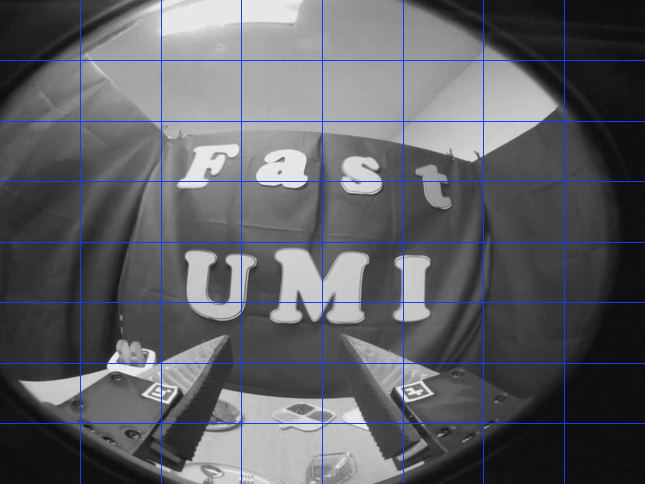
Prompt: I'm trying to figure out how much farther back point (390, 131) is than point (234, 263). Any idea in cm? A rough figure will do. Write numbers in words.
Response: One hundred fifty-nine centimetres.

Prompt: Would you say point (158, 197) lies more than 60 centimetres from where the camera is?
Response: Yes.

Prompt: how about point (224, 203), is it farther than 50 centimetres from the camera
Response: Yes.

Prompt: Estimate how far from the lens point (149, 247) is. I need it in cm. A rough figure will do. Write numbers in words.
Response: Seventy-five centimetres.

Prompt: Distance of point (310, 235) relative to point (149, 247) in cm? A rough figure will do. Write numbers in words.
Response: Seventy-two centimetres.

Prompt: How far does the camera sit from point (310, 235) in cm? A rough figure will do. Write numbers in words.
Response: Eighty-five centimetres.

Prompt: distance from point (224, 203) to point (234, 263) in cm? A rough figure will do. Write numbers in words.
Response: Thirty-one centimetres.

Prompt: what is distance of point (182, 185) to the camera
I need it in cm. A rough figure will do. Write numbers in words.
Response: Eighty-nine centimetres.

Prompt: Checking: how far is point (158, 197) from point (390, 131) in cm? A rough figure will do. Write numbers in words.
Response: Two hundred sixty-three centimetres.

